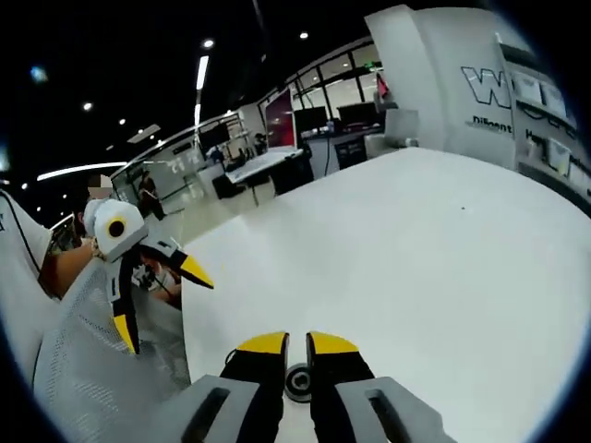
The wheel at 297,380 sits 15.0 centimetres from the camera.
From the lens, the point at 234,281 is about 33.2 centimetres away.
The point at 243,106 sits 374.4 centimetres from the camera.
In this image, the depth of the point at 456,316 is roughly 16.0 centimetres.
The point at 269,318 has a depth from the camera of 24.7 centimetres.
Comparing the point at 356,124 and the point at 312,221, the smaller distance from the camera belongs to the point at 312,221.
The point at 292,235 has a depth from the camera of 40.5 centimetres.
